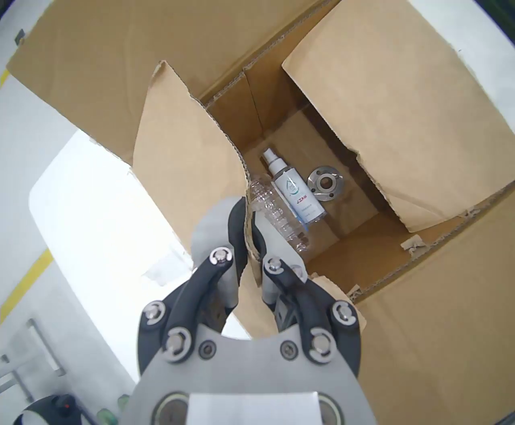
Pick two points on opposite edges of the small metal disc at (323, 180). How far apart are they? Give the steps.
Real size: about 5.3 cm
Edge pixels: (314, 170), (337, 195)
Size in pixels = sqrt((337 - 314)^2 + (195 - 170)^2) = 34 px
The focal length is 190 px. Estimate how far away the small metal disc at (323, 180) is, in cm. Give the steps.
Distance = focal length * real size / size in pixels = 190 * 5.3 / 34 = 29.6 cm
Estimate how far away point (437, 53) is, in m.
0.140
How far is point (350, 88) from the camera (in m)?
0.175
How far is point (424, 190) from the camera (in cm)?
16.8
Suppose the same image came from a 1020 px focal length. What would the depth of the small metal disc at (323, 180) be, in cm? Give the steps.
Distance = focal length * real size / size in pixels = 1020 * 5.3 / 34 = 159.0 cm
